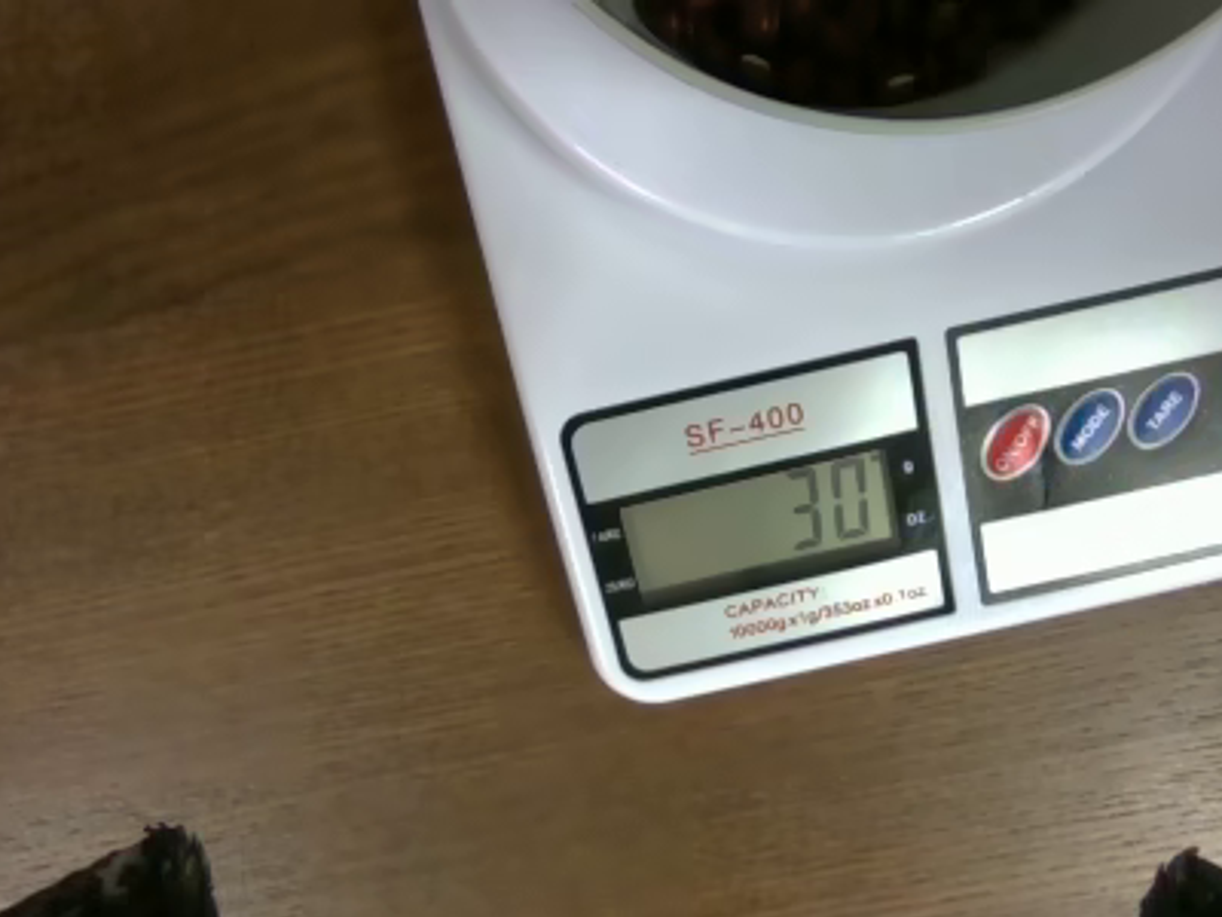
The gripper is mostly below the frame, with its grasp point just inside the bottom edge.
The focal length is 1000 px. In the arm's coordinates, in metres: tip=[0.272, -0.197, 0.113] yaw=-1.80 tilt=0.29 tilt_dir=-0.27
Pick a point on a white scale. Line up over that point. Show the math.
White scale: at (878, 365)
Going straight down, the gripper lands at: (685, 633)
Error right in the image ≈ 0.035 m
Error up in the image ≈ 0.054 m
Image right, in the arm's axes = (cos(yaw), sin(yaw)) = (cos(-1.80), sin(-1.80)) = (-0.227, -0.974)
Image up, in the arm's axes = (-sin(yaw), cos(yaw)) = (0.974, -0.227)
Move = error right × image right + error up × image up = 0.035 × (-0.227, -0.974) + 0.054 × (0.974, -0.227) = (0.045, -0.046) m
Goal = tip + move = (0.272, -0.197) + (0.045, -0.046) = (0.317, -0.243) m
Distance to move = √(0.045² + (-0.046)²) = 0.064 m
Lined up already (within 0.02 m)? 0.064 ≥ 0.02, so no
